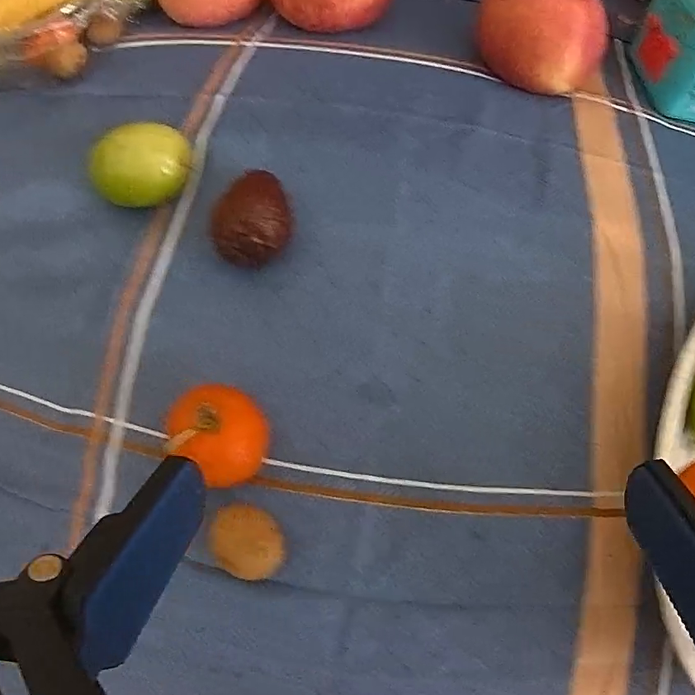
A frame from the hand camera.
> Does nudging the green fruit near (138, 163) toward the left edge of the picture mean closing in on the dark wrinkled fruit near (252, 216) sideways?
no
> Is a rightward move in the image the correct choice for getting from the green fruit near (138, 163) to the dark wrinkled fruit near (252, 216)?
yes
